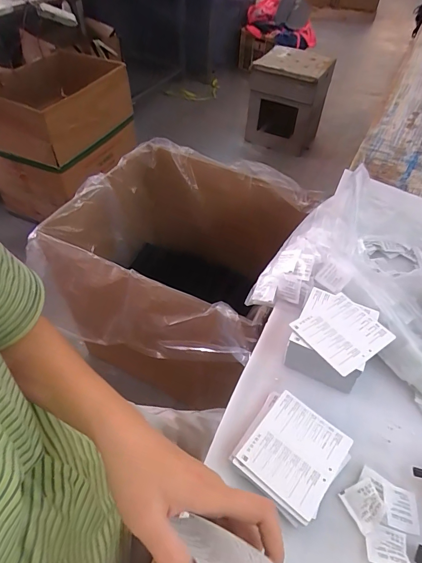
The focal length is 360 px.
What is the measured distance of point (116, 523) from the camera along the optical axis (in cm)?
38.5

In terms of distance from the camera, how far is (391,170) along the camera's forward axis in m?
0.835

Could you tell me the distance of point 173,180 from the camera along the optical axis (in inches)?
48.33

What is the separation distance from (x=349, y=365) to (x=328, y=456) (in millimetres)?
103

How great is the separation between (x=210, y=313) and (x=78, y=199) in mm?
509

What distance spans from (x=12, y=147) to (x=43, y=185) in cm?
18.4

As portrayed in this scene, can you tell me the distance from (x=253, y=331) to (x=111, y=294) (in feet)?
1.142

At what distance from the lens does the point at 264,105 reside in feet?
7.797

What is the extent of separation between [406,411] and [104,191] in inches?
35.80

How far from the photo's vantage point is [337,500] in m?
0.379

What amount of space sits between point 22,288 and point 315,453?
346 millimetres

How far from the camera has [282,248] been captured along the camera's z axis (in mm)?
588

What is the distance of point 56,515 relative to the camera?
1.008 ft

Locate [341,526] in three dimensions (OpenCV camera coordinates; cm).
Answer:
(13.3, 25.1, 36.4)

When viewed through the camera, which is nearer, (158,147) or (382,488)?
(382,488)

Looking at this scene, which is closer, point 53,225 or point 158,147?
point 53,225

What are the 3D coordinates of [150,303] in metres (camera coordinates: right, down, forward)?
(-0.136, 0.049, 0.804)

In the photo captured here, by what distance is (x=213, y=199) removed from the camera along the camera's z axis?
3.987 feet

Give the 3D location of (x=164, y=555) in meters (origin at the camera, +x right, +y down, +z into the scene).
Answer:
(-0.028, 0.166, 0.216)

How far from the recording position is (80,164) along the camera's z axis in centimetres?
157.9

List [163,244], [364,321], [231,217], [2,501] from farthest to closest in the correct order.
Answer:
[163,244] → [231,217] → [364,321] → [2,501]

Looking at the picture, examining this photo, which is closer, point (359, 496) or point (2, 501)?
point (2, 501)

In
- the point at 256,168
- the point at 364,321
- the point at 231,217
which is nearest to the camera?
the point at 364,321
